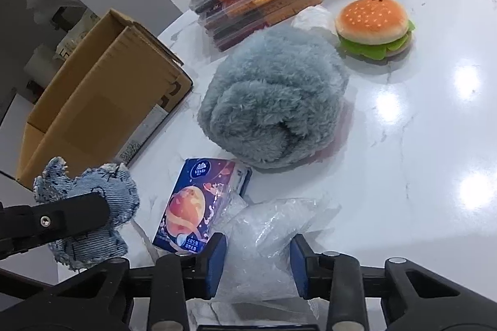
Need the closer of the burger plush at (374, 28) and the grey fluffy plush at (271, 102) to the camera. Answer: The grey fluffy plush
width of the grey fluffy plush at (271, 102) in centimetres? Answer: 7.3 cm
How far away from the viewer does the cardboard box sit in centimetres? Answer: 25.9 cm
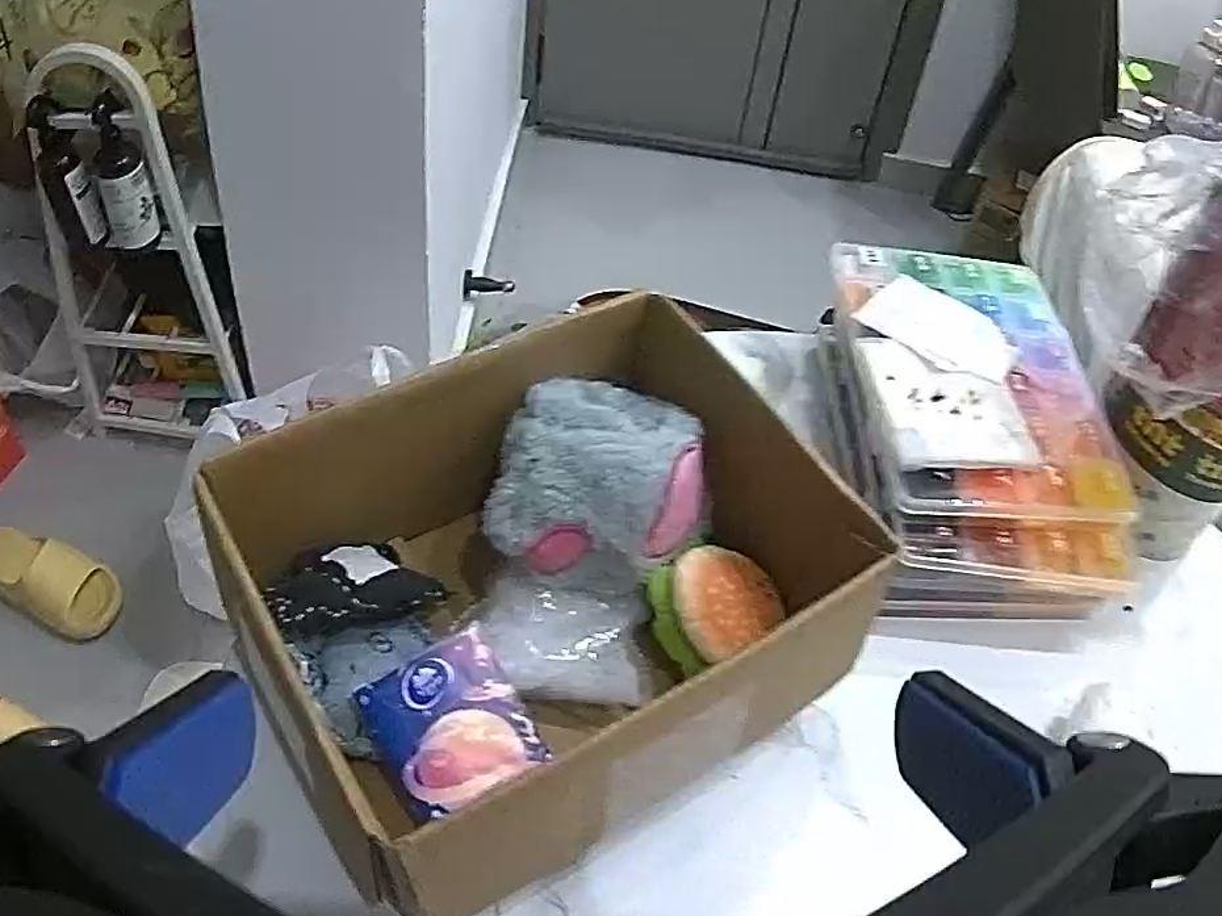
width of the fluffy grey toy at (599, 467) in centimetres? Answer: 8.5 cm
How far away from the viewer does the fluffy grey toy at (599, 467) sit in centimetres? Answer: 35.3 cm
